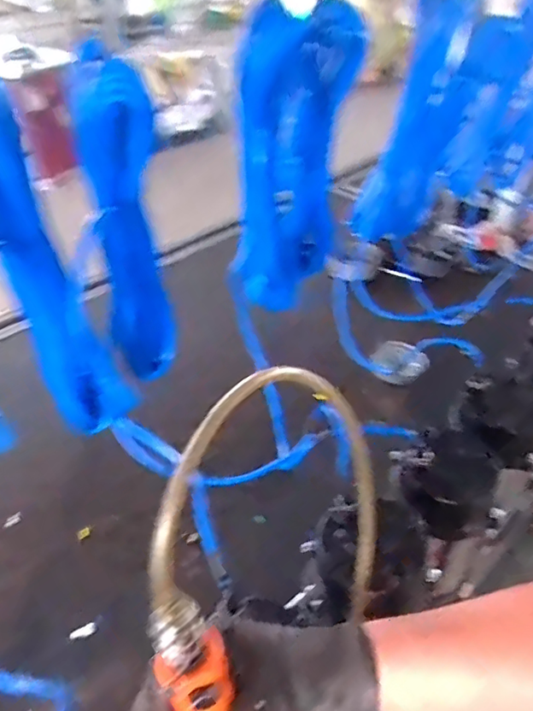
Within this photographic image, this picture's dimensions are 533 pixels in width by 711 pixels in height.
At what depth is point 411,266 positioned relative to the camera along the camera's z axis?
1.424 metres

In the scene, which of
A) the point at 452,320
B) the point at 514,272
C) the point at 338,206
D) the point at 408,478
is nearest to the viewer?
the point at 408,478

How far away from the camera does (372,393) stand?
1.099m

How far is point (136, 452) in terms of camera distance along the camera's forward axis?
0.663m

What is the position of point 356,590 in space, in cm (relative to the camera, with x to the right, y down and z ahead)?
(7.3, 19.1, 44.1)

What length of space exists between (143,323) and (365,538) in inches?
13.35

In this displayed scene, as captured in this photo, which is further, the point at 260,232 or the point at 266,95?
the point at 260,232

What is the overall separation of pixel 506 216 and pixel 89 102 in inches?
48.12

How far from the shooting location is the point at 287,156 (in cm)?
66.2

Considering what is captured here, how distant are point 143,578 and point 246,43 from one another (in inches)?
27.47

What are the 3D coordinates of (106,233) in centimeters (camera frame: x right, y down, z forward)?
(-15.6, -11.8, 53.0)

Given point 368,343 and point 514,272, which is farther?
point 514,272

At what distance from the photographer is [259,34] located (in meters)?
0.550

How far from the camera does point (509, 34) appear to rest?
2.984ft

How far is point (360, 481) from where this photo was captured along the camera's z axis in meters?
0.405

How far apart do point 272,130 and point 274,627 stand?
50.6 centimetres

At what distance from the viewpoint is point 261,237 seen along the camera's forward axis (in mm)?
689

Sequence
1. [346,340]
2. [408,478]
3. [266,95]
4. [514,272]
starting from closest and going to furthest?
[266,95]
[408,478]
[346,340]
[514,272]

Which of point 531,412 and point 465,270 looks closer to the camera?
point 531,412

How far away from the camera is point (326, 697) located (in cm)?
36.9

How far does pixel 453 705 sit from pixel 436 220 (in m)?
1.460

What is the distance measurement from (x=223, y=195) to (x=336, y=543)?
58.6 cm

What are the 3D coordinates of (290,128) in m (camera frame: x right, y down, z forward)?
(0.028, -0.265, 0.637)
